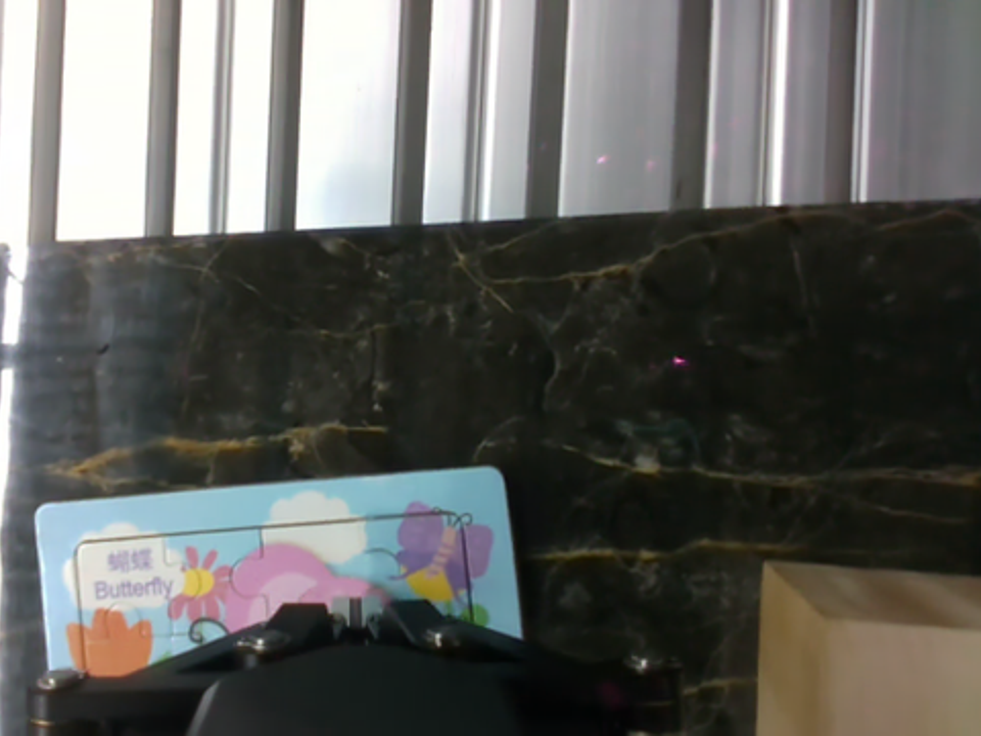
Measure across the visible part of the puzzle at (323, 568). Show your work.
Actual span ≈ 14.6 cm
Endpoints: (43, 592), (509, 553)
Span in pixels = √((509 − 43)² + (592 − 553)²) = 468 px
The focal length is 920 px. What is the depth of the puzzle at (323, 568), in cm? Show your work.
Distance = focal length × actual span ÷ span in pixels = 920 × 14.6 ÷ 468 = 28.7 cm
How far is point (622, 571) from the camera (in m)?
0.261
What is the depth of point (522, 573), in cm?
26.7
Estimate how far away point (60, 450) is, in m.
0.296
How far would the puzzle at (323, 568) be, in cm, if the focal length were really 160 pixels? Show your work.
Distance = focal length × actual span ÷ span in pixels = 160 × 14.6 ÷ 468 = 5.0 cm
